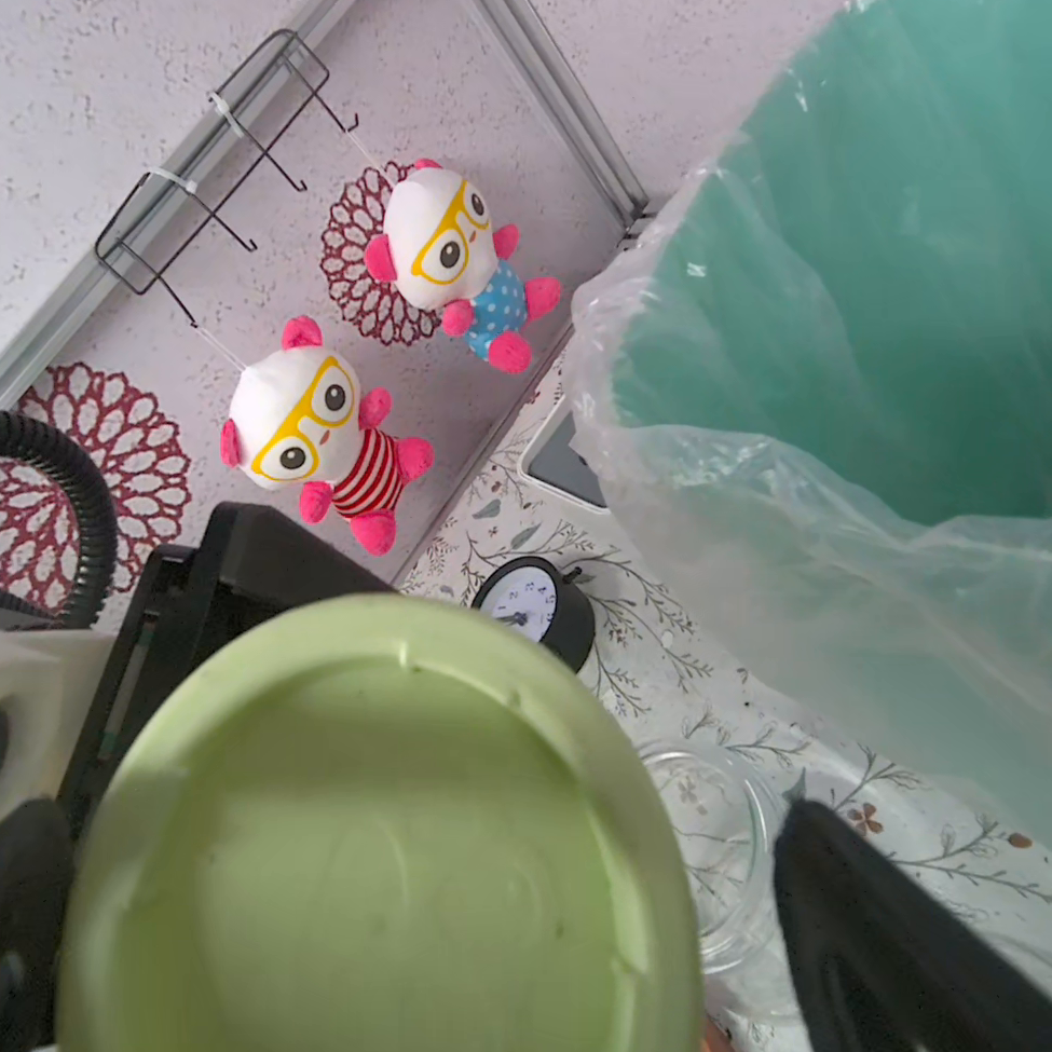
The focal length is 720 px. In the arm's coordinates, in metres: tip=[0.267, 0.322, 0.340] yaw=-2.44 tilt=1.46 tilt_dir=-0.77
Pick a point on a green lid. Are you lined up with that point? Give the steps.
Green lid: pixel (381, 863)
Spot straight below the gripper: (429, 847)
Offset right in the image: about -0.001 m
Offset up in the image: about -0.004 m
Image right, in the arm's axes = (cos(yaw), sin(yaw)) = (cos(-2.44), sin(-2.44)) = (-0.764, -0.645)
Image up, in the arm's axes = (-sin(yaw), cos(yaw)) = (0.645, -0.764)
Move = offset right * image right + offset up * image up = -0.001 * (-0.764, -0.645) + (-0.004) * (0.645, -0.764) = (-0.002, 0.004) m
Target = tip + move = (0.267, 0.322) + (-0.002, 0.004) = (0.265, 0.326) m
Distance to move = sqrt((-0.002)^2 + 0.004^2) = 0.004 m
Lined up (within 0.02 m)? 0.004 < 0.02, so yes
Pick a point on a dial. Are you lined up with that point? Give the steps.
Dial: pixel (526, 584)
Spot straight below the gripper: (429, 847)
Offset right in the image: about -0.141 m (as if seen from straight overhead; perspective puts the point's pixel right of the landing spot)
Offset up in the image: about 0.331 m
Image right, in the arm's axes = (cos(yaw), sin(yaw)) = (cos(-2.44), sin(-2.44)) = (-0.764, -0.645)
Image up, in the arm's axes = (-sin(yaw), cos(yaw)) = (0.645, -0.764)
Move = offset right * image right + offset up * image up = -0.141 * (-0.764, -0.645) + 0.331 * (0.645, -0.764) = (0.321, -0.162) m
Target = tip + move = (0.267, 0.322) + (0.321, -0.162) = (0.588, 0.160) m
Distance to move = sqrt(0.321^2 + (-0.162)^2) = 0.360 m
Lined up (within 0.02 m)? 0.360 >= 0.02, so no
